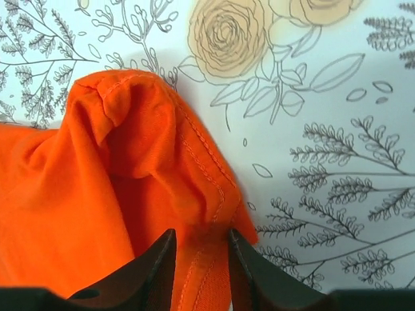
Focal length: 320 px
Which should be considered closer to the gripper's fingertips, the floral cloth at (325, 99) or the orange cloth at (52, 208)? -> The floral cloth
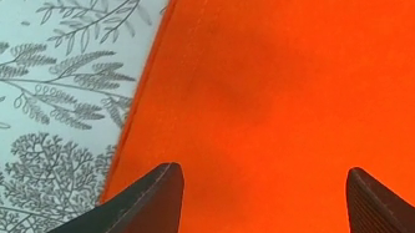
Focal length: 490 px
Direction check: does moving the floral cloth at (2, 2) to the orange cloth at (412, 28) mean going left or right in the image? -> Right
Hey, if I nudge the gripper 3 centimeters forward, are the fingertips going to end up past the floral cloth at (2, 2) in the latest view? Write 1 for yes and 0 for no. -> 0
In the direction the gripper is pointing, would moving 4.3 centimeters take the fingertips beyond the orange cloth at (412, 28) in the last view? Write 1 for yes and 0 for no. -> 0
